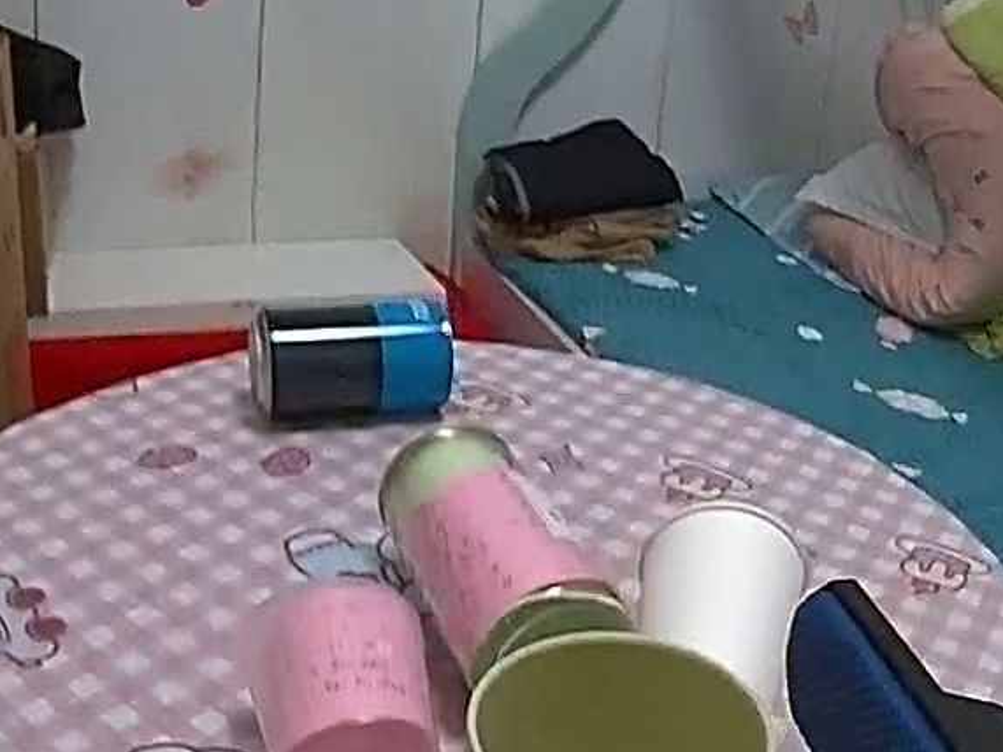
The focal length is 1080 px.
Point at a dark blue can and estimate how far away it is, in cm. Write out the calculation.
Pixel: (350, 357)
Edge pixels: (250, 370), (453, 356)
Span in the image = √((453 - 250)² + (370 - 356)²) = 203 px
Actual span ≈ 11.7 cm
Depth = focal length × actual span / span in the image = 1080 × 11.7 / 203 = 62.2 cm
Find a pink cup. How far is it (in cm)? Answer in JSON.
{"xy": [345, 696], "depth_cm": 33.1}
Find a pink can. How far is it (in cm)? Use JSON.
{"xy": [489, 550], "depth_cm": 39.9}
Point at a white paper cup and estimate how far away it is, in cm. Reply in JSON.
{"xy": [721, 589], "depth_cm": 38.0}
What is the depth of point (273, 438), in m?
0.61
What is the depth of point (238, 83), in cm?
188.0
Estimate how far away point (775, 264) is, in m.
1.82
